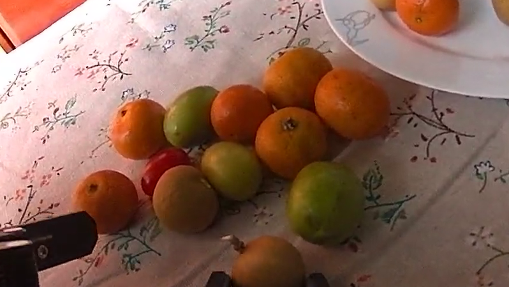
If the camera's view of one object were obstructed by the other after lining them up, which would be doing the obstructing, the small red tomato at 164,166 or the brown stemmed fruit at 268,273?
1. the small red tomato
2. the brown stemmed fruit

2

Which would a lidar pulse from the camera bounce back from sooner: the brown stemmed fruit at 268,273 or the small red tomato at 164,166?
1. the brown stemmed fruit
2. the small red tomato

1

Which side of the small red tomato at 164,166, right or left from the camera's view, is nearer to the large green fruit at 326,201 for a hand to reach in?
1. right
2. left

1

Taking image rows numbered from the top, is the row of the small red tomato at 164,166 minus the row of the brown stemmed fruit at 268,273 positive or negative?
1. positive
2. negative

2

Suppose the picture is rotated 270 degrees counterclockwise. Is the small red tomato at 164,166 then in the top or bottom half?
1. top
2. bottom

1

